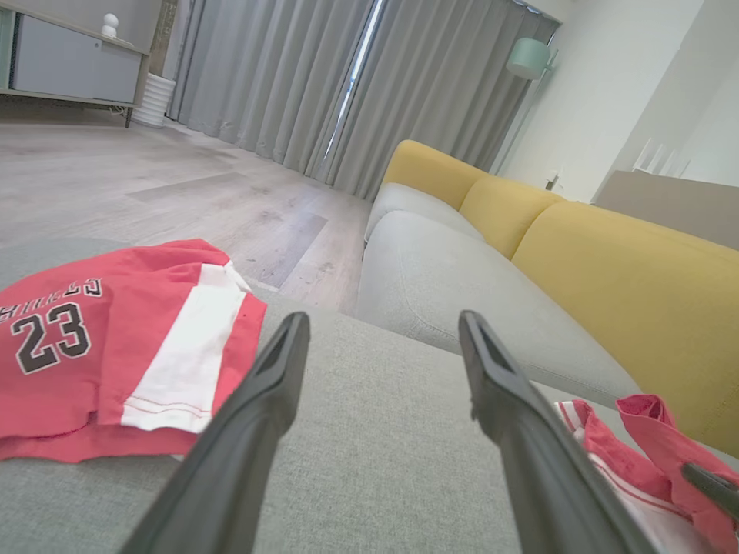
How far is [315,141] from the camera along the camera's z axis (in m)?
3.60

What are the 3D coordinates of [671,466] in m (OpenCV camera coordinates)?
(0.213, 0.133, 0.244)

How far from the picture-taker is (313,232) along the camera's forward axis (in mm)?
2042

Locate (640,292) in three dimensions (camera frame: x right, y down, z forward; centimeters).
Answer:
(68.2, 3.9, 90.8)

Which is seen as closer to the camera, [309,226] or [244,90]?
[309,226]

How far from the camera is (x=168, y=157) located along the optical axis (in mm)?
2301

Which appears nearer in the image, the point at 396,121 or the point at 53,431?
the point at 53,431

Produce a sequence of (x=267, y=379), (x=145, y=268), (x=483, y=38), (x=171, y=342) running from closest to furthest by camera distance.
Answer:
1. (x=267, y=379)
2. (x=171, y=342)
3. (x=145, y=268)
4. (x=483, y=38)

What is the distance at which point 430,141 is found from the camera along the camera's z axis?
3.56 metres

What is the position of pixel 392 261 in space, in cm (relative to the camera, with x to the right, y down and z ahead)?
(6.1, -3.9, 95.2)

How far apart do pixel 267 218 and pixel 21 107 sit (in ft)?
5.02

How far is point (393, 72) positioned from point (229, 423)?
3804mm

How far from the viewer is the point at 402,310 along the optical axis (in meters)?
0.69

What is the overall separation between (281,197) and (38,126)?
4.132ft

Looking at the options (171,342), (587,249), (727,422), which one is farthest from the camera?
(587,249)

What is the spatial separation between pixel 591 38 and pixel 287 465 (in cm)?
325.1

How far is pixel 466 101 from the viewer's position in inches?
135.59

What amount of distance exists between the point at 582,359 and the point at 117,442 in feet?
2.50

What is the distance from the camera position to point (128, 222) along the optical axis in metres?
1.31

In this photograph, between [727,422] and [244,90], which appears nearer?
[727,422]

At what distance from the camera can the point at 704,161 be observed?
5.225 ft

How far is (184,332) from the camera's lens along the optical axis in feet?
0.80

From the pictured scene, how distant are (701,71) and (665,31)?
28.5 centimetres
